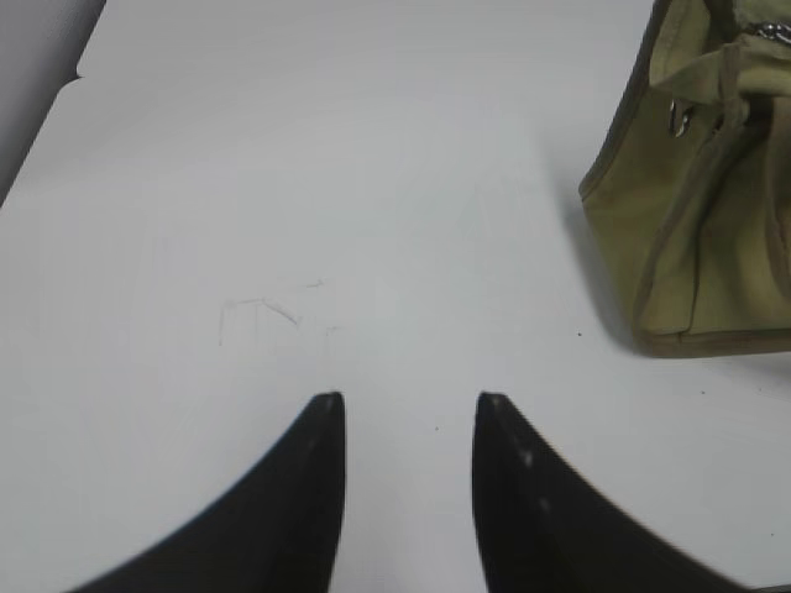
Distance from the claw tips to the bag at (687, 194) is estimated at 0.280 m.
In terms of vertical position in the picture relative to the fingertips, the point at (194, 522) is further down.
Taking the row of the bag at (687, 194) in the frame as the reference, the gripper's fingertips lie below it.
